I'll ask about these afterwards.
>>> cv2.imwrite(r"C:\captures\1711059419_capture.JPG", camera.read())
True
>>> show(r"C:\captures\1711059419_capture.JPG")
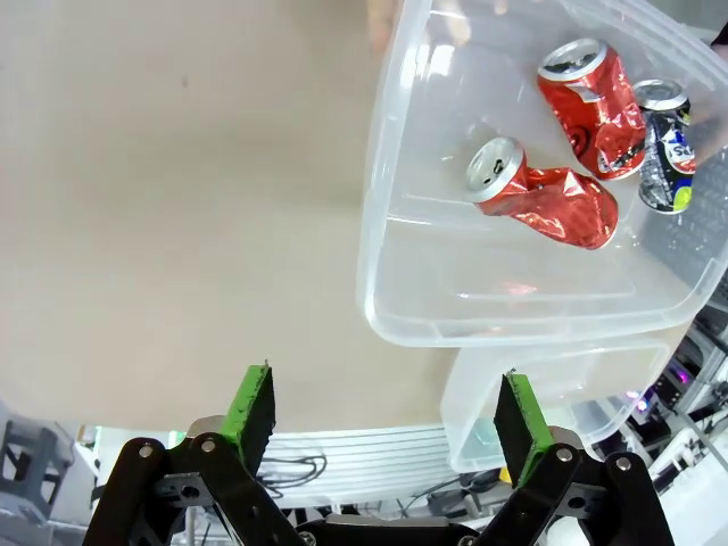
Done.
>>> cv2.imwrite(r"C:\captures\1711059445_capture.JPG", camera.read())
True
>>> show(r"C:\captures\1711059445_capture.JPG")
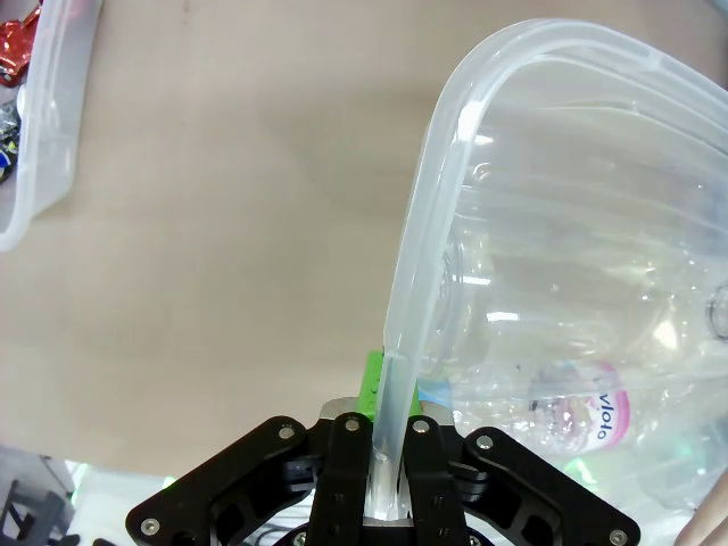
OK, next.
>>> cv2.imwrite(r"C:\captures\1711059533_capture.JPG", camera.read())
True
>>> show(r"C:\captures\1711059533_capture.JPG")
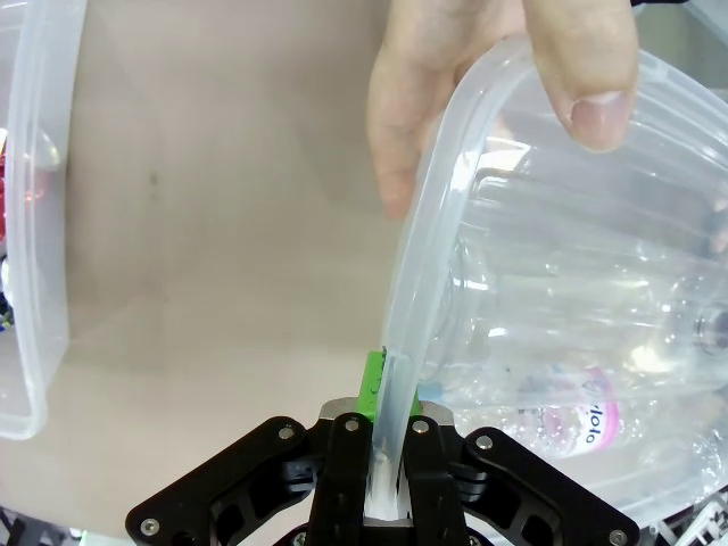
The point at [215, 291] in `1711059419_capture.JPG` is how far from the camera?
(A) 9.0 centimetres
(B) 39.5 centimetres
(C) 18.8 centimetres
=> B
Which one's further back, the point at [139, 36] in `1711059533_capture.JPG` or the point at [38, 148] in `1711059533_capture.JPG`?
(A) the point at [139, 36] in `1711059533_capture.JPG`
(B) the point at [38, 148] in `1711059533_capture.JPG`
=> A
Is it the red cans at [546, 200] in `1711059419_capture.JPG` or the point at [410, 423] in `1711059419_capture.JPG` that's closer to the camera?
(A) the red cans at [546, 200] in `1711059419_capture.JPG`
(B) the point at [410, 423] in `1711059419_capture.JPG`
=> A
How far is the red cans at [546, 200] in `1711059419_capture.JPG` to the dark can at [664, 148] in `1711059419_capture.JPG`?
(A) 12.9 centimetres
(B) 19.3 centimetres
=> A
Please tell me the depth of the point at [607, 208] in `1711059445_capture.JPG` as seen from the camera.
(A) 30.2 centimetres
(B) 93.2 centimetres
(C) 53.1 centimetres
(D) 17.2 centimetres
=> A
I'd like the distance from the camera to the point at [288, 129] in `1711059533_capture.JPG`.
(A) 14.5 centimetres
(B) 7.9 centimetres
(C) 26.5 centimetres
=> C
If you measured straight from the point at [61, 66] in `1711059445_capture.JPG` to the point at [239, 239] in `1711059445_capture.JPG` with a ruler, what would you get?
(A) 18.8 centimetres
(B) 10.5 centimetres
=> A
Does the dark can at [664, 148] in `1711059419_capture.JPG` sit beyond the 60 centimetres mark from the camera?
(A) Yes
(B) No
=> B
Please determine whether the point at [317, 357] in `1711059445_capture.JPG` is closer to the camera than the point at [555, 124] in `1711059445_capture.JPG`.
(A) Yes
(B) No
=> B
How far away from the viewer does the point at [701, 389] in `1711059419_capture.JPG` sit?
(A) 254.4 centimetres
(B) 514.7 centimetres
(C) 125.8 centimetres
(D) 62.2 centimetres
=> C
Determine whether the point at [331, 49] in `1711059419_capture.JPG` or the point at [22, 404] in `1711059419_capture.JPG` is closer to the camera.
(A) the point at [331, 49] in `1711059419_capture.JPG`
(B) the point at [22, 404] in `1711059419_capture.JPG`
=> A
